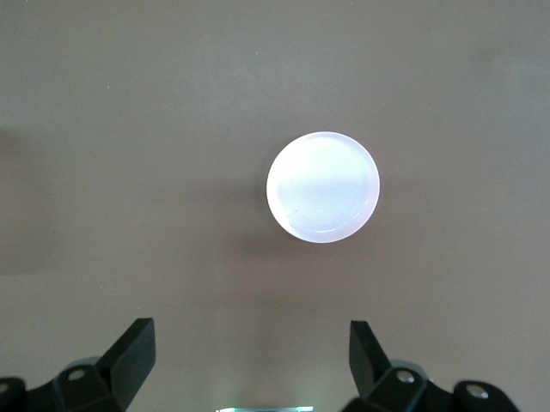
Pixel (x=17, y=168) sits 555 mm from the camera.
Pixel (x=77, y=300) sits 613 mm from the camera.
Pixel (x=531, y=140) sits 543 mm from the camera.
Pixel (x=249, y=398) sits 662 mm from the camera.
